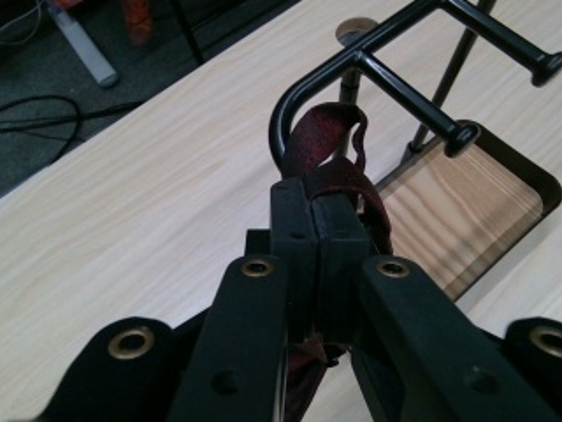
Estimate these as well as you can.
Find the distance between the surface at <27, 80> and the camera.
135.8 centimetres
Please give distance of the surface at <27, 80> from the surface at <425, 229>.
155.5 centimetres
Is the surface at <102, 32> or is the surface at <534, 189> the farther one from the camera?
the surface at <102, 32>
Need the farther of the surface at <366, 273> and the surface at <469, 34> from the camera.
the surface at <469, 34>
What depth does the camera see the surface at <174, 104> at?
39.2 centimetres
